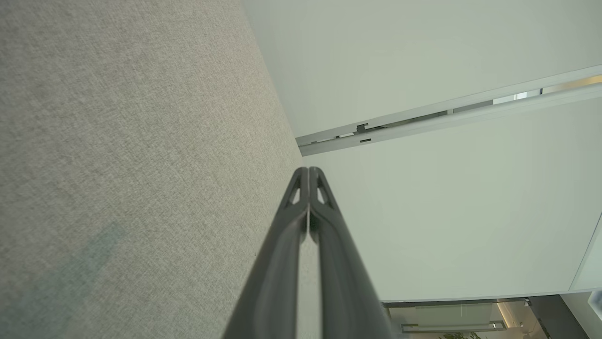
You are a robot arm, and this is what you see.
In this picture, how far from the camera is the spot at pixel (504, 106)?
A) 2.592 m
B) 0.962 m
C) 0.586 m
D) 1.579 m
C
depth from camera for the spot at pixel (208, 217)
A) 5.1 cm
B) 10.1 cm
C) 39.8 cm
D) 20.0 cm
D
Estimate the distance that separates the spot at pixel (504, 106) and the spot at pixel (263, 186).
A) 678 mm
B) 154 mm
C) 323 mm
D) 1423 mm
A
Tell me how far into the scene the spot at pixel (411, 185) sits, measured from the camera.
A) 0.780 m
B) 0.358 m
A
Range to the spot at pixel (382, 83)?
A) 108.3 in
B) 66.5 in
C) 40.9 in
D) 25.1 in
D
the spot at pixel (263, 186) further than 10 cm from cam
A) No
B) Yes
B
